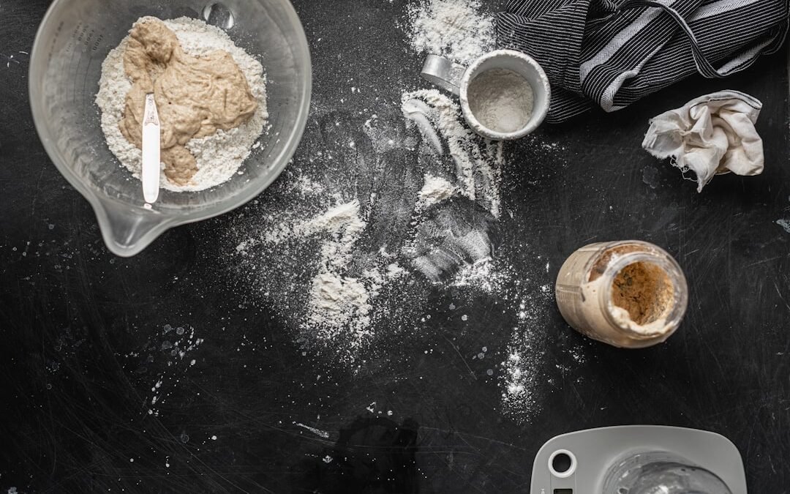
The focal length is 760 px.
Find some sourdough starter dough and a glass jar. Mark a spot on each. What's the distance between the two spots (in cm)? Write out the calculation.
Sourdough starter dough: pixel (185, 100), depth ~ 59.4 cm
Glass jar: pixel (622, 293), depth ~ 59.5 cm
Offset in the image plane ~ 37.2 cm
Depth offset = 59.5 - 59.4 = 0.1 cm
Distance = sqrt(offset in the image plane**2 + depth offset**2) = sqrt(37.2**2 + 0.1**2) = 37.2 cm
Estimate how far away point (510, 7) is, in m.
0.65
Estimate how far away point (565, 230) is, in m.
0.66
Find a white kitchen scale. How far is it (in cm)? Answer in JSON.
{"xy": [639, 463], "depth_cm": 63.7}
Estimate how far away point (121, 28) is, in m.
0.62
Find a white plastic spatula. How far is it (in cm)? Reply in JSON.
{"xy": [151, 151], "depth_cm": 59.0}
